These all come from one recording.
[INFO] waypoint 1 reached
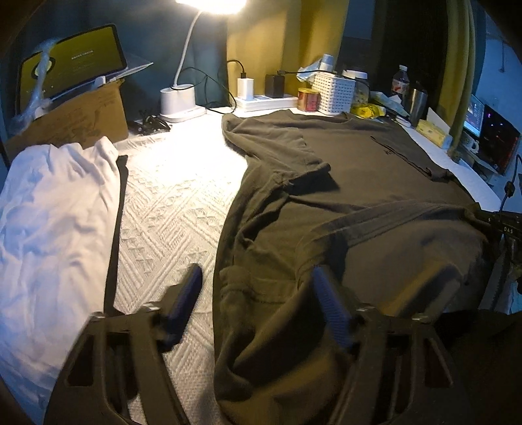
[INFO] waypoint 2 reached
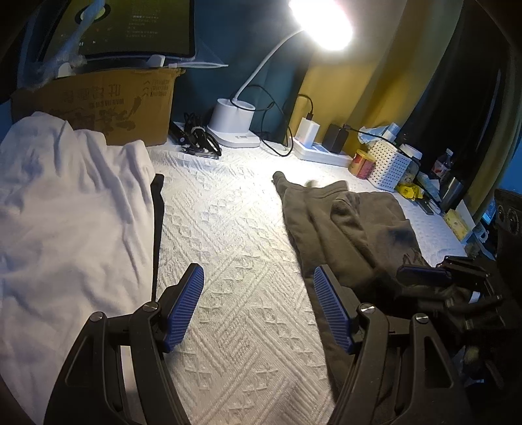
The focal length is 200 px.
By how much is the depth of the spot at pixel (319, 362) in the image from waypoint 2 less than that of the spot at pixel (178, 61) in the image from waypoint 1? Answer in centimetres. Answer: 21
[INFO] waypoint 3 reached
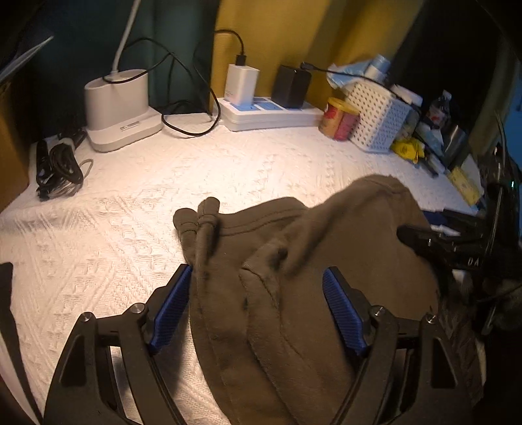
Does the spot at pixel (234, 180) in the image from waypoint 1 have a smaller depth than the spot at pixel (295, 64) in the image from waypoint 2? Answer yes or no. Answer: Yes.
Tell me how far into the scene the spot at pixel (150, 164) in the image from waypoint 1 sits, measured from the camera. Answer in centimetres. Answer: 26
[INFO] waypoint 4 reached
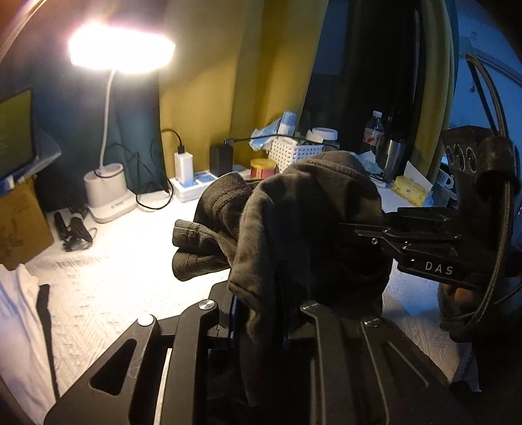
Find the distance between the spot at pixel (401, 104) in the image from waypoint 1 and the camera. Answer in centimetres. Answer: 54
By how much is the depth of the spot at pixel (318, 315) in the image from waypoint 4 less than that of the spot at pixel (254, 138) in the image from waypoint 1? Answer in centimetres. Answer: 23
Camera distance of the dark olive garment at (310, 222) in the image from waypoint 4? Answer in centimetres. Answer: 14
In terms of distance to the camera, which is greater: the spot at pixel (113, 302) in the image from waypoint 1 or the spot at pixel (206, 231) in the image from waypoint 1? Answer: spot at pixel (206, 231) in the image from waypoint 1
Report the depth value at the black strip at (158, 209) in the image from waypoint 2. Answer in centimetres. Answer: 19
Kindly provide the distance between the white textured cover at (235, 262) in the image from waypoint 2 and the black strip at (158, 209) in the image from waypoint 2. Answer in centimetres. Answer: 10
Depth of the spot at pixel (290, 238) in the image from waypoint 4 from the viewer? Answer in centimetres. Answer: 12
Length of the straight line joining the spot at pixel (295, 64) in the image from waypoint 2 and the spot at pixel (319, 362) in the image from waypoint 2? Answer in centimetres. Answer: 49
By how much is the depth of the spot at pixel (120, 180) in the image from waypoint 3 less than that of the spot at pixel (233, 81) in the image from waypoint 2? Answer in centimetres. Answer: 19
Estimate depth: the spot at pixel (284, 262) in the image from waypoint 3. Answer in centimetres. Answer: 12
